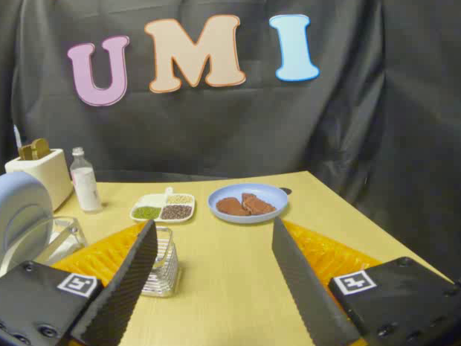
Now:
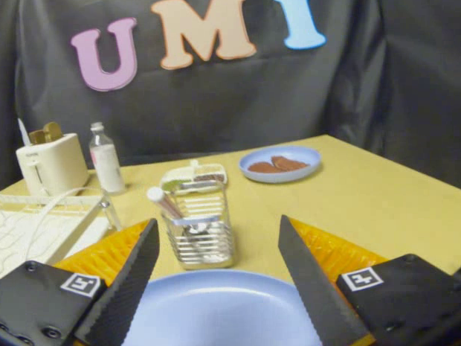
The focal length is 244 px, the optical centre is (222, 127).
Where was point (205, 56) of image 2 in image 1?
[194, 82]
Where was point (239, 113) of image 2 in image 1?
[222, 140]
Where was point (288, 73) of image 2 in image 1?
[277, 105]
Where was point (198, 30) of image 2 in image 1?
[189, 55]
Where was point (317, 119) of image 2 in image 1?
[302, 153]
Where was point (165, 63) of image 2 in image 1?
[153, 86]
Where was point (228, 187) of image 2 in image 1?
[193, 220]
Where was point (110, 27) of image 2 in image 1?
[104, 44]
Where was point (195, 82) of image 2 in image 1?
[183, 106]
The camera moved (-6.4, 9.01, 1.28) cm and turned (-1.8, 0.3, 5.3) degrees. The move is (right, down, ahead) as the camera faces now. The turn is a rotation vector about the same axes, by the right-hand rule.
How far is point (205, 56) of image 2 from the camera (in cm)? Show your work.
Match in image 1: (194, 82)
Lens distortion: too large to triangulate
Estimated depth ≈ 87.2 cm
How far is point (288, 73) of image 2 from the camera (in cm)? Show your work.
Match in image 1: (277, 105)
Lens distortion: too large to triangulate
Estimated depth ≈ 87.6 cm
